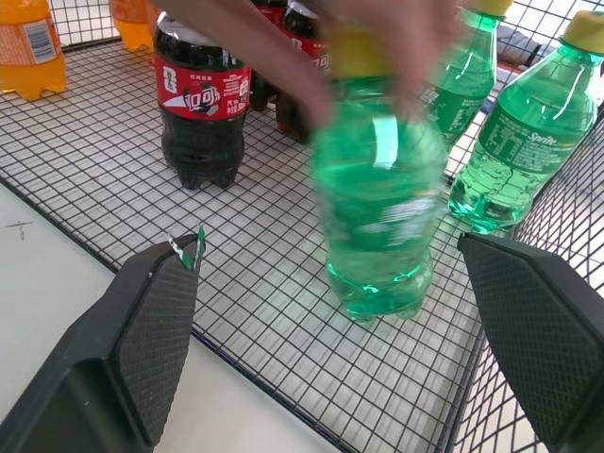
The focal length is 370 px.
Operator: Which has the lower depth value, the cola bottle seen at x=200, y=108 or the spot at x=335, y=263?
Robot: the spot at x=335, y=263
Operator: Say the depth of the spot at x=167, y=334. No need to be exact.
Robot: ~8 cm
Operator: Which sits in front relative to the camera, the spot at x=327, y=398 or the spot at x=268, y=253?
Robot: the spot at x=327, y=398
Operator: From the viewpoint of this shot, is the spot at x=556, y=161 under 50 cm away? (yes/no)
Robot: yes
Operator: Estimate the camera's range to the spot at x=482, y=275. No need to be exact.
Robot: ~9 cm
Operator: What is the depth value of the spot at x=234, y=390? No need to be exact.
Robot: ~19 cm
